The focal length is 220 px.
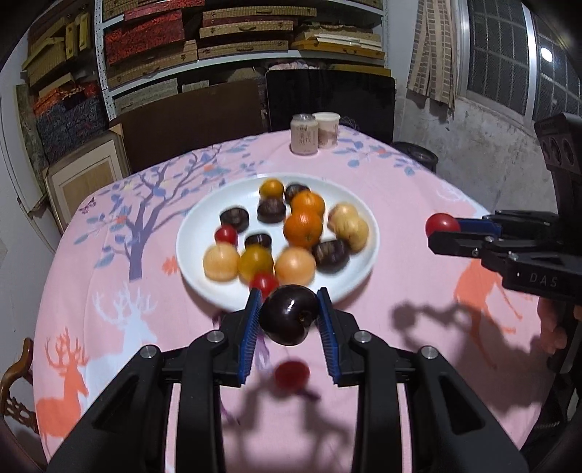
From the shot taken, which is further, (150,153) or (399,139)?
(399,139)

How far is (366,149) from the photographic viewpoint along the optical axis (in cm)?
52.1

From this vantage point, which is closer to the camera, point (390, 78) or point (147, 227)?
point (147, 227)

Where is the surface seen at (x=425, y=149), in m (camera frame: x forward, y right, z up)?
(1.335, 1.022, 0.671)

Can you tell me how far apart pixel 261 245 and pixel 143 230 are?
0.746 ft

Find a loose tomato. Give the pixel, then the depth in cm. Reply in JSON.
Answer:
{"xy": [292, 375], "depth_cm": 15.8}

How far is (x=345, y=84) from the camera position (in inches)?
45.18

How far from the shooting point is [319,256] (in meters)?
0.25

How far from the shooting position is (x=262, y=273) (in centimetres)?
22.0

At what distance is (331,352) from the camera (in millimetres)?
76

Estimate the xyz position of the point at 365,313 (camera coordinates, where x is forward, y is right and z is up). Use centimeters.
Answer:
(22.0, 8.3, -7.9)

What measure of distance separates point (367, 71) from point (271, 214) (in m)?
1.53

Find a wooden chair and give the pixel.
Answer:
(8, 381)

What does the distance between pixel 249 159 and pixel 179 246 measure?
31.4 cm

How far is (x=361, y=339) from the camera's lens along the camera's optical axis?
0.07 meters

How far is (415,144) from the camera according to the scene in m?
1.42

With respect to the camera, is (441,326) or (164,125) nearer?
(441,326)

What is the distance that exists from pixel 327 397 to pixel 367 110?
5.405 feet

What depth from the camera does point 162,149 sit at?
3.460 ft

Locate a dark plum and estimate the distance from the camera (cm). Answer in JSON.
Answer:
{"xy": [289, 314], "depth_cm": 10.1}
